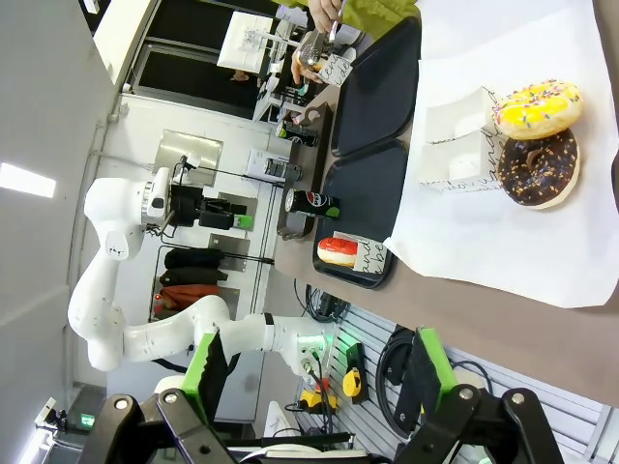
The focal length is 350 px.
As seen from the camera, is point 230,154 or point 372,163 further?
point 230,154

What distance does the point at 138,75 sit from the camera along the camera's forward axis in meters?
3.943

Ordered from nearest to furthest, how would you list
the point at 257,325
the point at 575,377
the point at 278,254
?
1. the point at 575,377
2. the point at 257,325
3. the point at 278,254

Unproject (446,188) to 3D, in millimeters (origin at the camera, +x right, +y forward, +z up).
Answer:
(172, 418, 65)

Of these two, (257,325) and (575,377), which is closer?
(575,377)

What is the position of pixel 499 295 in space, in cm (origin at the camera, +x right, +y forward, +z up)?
(20.7, 34.2, -6.2)

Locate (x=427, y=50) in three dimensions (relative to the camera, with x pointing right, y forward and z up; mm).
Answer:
(181, 469, 292)

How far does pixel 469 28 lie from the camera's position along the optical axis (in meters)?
0.391

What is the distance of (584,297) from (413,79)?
0.478m

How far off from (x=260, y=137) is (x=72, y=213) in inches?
99.77

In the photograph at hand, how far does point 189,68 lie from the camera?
13.658ft

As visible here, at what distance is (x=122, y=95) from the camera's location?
12.579ft

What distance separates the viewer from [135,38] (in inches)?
145.59

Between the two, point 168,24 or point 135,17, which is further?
point 168,24

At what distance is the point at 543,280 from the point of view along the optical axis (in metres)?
0.273

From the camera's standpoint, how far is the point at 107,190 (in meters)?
0.595

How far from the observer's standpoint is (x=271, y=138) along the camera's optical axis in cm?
448.8

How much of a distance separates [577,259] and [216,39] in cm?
514.2

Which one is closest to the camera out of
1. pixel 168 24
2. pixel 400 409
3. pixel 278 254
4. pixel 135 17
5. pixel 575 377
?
pixel 575 377

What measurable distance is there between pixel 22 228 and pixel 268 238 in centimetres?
291.6

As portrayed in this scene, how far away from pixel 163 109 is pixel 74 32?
1.996 metres

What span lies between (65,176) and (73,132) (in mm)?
432

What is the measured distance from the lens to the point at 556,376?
0.829ft
